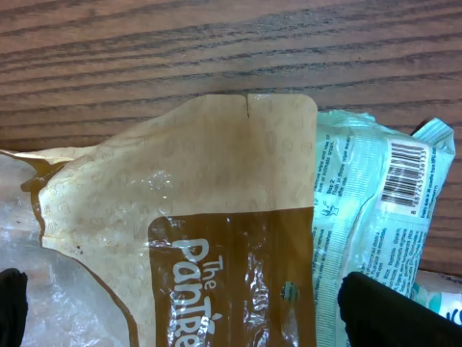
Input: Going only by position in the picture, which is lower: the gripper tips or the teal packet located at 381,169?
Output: the gripper tips
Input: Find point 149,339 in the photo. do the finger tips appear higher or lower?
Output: higher
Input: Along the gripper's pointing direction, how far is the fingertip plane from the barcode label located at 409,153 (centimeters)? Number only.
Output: 4.1
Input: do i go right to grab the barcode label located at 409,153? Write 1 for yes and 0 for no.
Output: 1
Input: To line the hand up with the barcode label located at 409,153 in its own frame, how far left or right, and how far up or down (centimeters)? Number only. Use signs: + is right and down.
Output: (8.4, -2.8)
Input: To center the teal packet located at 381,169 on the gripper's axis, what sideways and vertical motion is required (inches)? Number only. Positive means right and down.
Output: (2.9, -0.9)
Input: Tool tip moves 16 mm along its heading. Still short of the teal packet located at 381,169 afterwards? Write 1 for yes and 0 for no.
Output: 1
